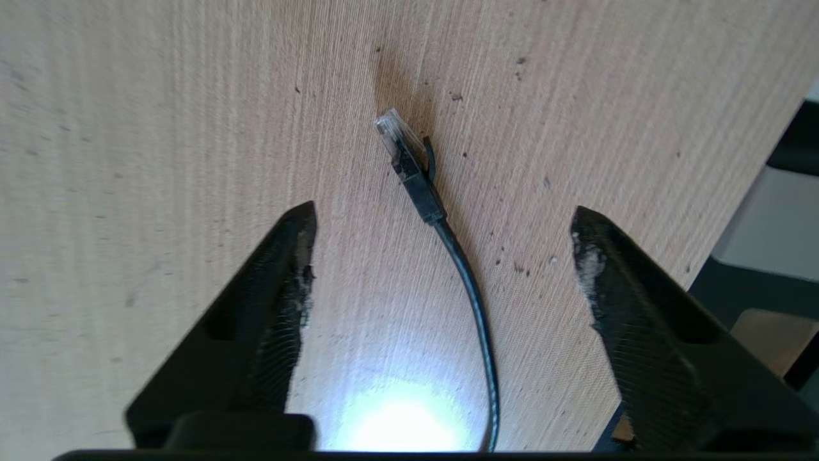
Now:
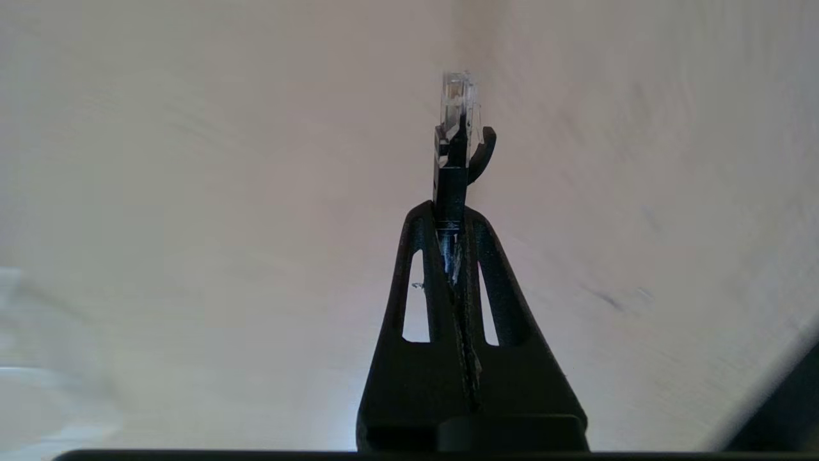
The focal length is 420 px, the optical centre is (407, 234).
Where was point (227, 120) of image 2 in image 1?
[44, 118]
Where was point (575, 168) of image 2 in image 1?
[459, 133]
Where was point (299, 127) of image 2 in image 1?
[140, 118]
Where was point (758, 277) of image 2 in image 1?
[644, 222]
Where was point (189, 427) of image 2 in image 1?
out of view
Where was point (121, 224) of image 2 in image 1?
out of view
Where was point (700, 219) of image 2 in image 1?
[586, 172]
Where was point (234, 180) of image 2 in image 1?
[72, 190]
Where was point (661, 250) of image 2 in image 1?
[555, 208]
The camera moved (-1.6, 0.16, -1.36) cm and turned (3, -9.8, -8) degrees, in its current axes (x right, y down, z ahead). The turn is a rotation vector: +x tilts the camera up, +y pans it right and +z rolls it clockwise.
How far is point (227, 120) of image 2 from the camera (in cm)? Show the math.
In image 1: (44, 118)
Lens distortion: small
Corrected for the turn = (44, 118) rotated by (-3, 9.8, 8) degrees = (173, 115)
Parallax in x = 173 - 227 = -54 px
Pixels from centre = 173 - 407 = -234 px
Depth = (focal length · move right - pixels from centre · move ahead) / parallax = (420 · (-1.6) - (-234) · (-1.36)) / (-54) = (-672 - 318.24) / (-54) = -990.24 / (-54) = 18.3 cm
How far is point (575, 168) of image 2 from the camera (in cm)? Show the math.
In image 1: (459, 133)
Lens distortion: small
Corrected for the turn = (459, 133) rotated by (-3, 9.8, 8) degrees = (546, 166)
Parallax in x = 546 - 575 = -29 px
Pixels from centre = 546 - 407 = 139 px
Depth = (focal length · move right - pixels from centre · move ahead) / parallax = (420 · (-1.6) - 139 · (-1.36)) / (-29) = (-672 - (-189.04)) / (-29) = -482.96 / (-29) = 16.7 cm
